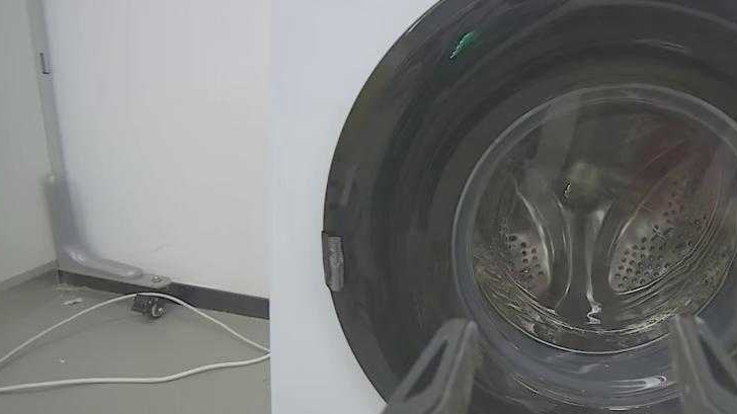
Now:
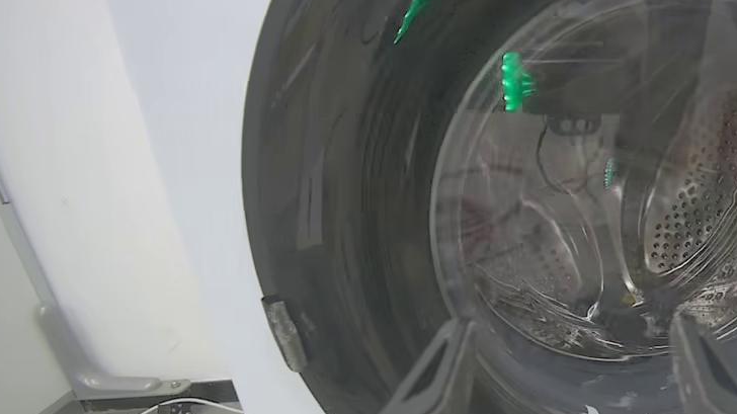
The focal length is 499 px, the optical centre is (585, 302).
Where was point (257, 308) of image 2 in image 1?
[312, 237]
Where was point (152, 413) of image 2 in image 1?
[129, 300]
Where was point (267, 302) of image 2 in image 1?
[327, 234]
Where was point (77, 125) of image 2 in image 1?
[138, 23]
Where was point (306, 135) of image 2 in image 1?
[394, 128]
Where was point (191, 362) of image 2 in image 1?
[174, 264]
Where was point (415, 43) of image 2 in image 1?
[486, 88]
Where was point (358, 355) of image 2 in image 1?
[380, 289]
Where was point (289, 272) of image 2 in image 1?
[351, 217]
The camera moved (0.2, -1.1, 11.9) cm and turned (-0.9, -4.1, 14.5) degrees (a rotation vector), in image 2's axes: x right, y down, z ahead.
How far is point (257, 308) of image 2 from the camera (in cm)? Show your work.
In image 1: (312, 237)
Lens distortion: small
With the camera's turn undone = (312, 237) rotated by (0.9, 4.1, -14.5) degrees = (348, 295)
Shift in x = 348 − 257 = 91 px
Pixels from centre = 348 − 585 = -237 px
Depth = (focal length × move right − pixels from centre × move ahead) ÷ shift = (499 × 0.2 − (-237) × 11.9) ÷ 91 = (99.8 − (-2820.3)) ÷ 91 = 2920.1 ÷ 91 = 32.1 cm
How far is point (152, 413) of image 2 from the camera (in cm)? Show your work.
In image 1: (129, 300)
Lens distortion: too large to triangulate
Estimated depth ≈ 99.0 cm
